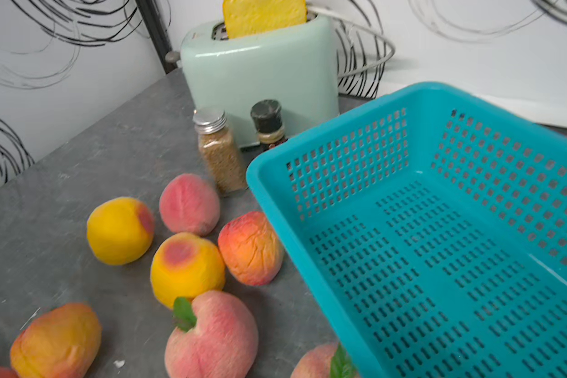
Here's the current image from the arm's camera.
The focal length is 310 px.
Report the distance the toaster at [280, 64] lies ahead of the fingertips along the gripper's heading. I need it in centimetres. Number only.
38.4
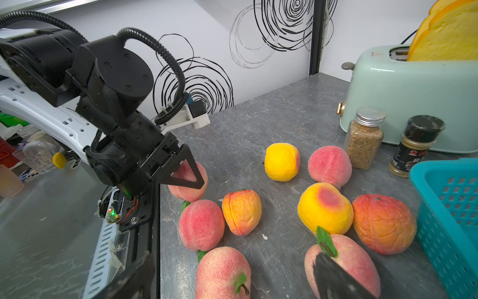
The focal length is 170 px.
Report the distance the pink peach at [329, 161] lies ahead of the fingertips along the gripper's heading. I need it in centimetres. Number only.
19.5
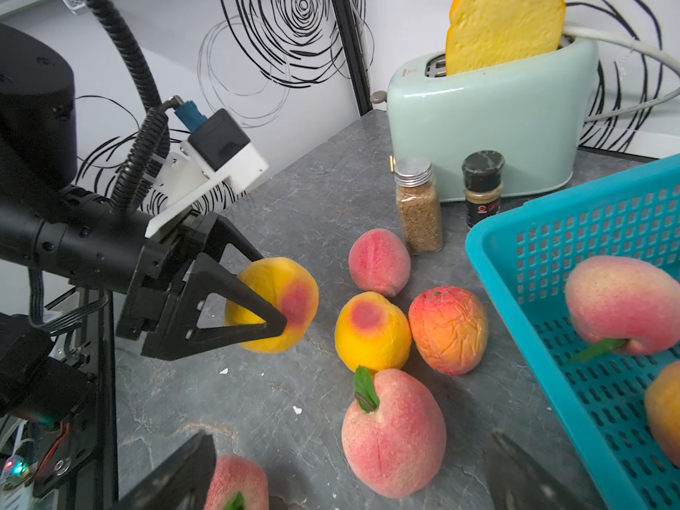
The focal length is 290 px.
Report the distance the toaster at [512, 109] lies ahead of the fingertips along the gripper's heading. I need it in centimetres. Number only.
28.6
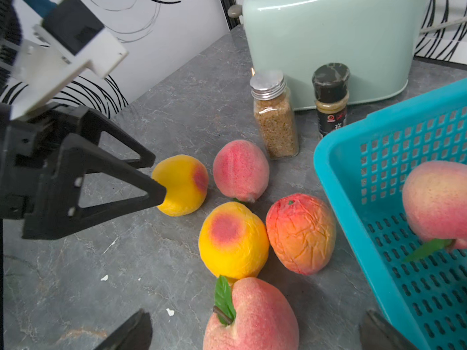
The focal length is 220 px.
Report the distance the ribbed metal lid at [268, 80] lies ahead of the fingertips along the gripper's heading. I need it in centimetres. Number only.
21.7
